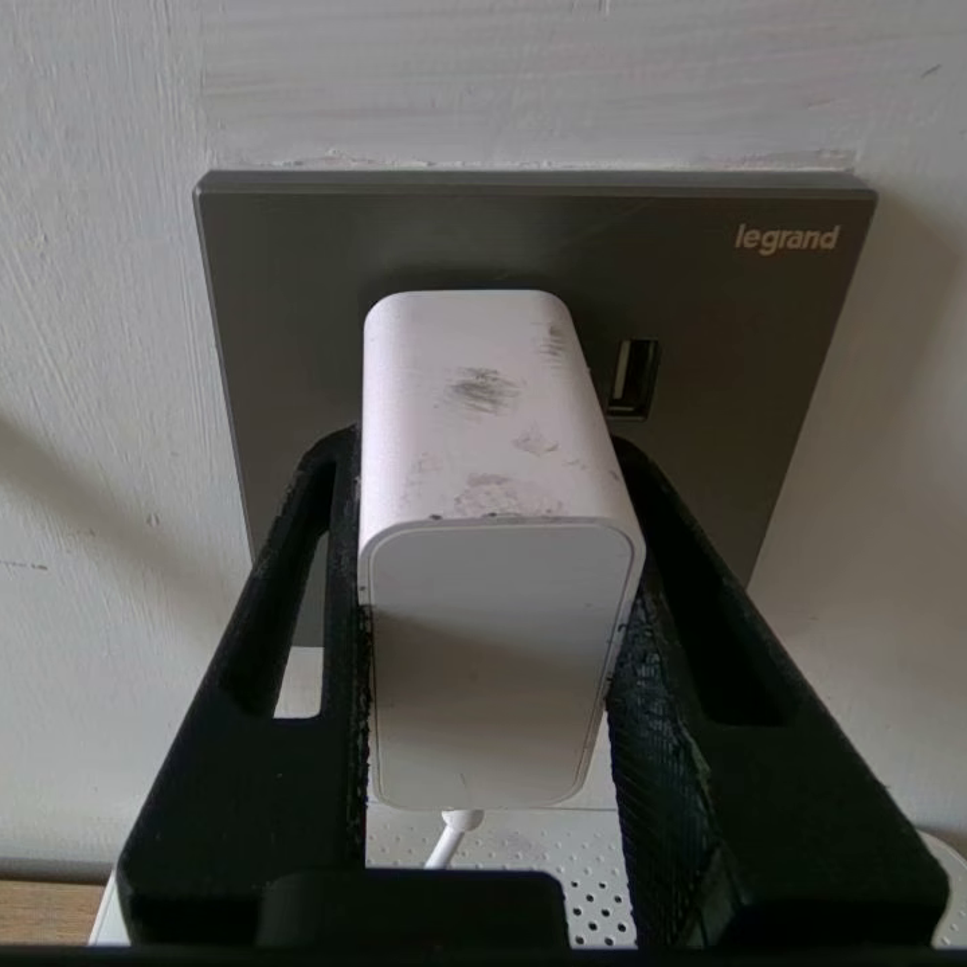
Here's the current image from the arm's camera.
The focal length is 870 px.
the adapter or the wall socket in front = the adapter
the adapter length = 7.0 centimetres
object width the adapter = 3.0 centimetres
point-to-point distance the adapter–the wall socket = 5.7 centimetres
